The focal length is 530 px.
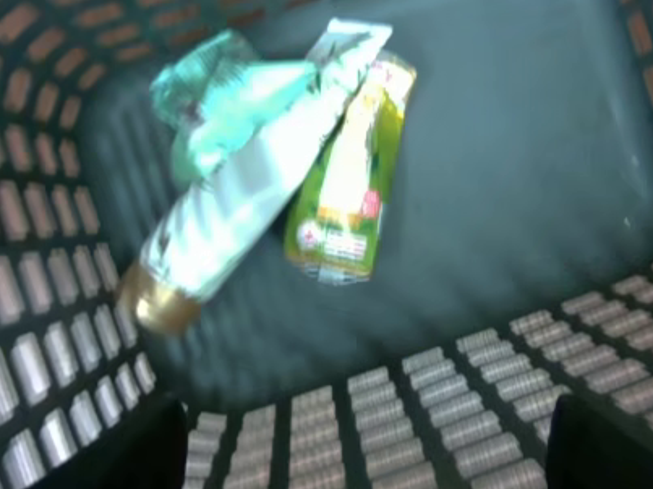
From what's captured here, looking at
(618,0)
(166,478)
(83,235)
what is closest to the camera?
(166,478)

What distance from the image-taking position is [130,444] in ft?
0.25

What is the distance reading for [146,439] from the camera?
8.2 centimetres

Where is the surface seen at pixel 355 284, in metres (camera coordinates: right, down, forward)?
(0.020, 0.026, 0.347)

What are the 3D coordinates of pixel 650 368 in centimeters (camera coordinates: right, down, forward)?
(14.7, 5.6, 22.8)

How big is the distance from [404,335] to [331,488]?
13.7 cm

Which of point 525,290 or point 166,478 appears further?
point 525,290

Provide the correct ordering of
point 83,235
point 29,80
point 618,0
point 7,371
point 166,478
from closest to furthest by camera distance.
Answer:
point 166,478 → point 7,371 → point 29,80 → point 83,235 → point 618,0

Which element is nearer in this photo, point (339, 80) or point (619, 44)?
point (339, 80)

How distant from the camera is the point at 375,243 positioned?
0.30m

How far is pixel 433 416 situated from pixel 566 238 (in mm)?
167

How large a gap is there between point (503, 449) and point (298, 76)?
19.0cm

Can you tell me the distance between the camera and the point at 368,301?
34.7cm

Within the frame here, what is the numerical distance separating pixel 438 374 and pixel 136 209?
21.2 centimetres

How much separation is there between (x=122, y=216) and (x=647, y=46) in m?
0.35

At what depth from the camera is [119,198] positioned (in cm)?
33.9

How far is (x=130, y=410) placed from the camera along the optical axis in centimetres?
29.3

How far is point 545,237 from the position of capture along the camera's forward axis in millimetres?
345

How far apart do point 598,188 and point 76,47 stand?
33.0 cm

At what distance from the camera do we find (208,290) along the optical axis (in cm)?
30.6

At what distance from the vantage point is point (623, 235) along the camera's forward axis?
0.34 metres

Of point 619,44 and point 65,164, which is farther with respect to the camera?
point 619,44

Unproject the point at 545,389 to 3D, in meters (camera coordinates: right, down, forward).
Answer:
(0.104, 0.069, 0.244)
